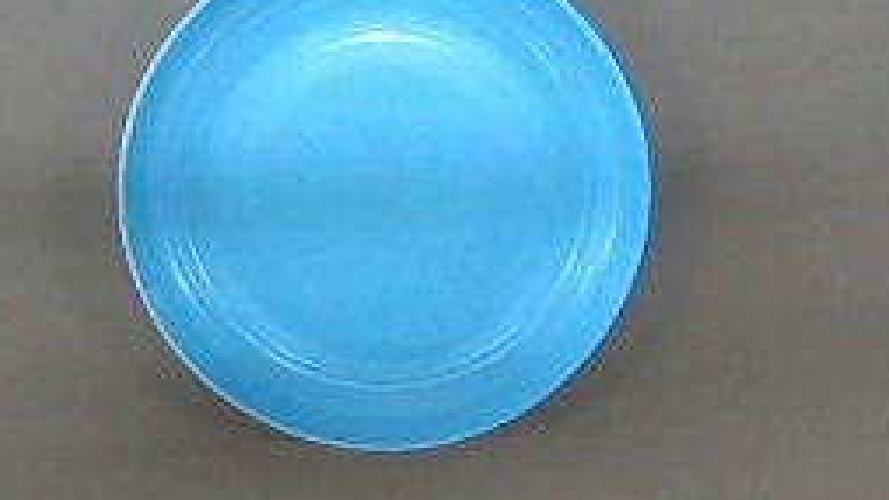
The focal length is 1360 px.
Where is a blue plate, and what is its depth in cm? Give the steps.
Pixel: (386, 187)
Endpoints: (120, 190), (649, 190)
Apparent size = 649 - 120 = 529 px
Physical size ≈ 19.6 cm
Depth = focal length · physical size / apparent size = 1360 · 19.6 / 529 = 50.4 cm
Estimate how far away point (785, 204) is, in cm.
53.2
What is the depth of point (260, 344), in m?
0.527
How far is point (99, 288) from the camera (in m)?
0.533
